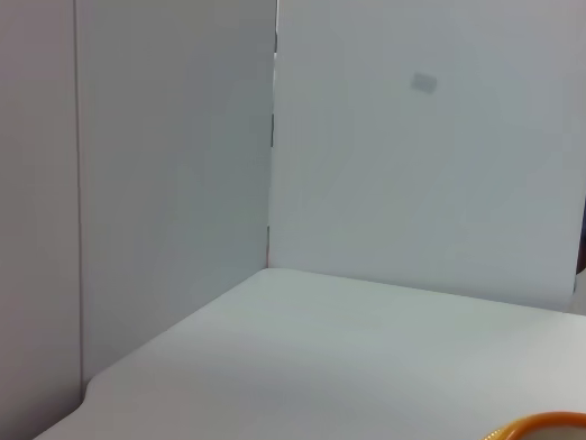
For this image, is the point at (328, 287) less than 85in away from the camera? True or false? true
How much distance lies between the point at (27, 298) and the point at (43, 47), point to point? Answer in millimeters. around 188mm
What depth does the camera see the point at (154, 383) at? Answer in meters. around 0.620m
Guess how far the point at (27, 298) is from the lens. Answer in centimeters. around 52.7cm
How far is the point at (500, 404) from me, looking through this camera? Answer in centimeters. around 60.5cm
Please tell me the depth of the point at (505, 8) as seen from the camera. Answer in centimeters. around 82.2cm
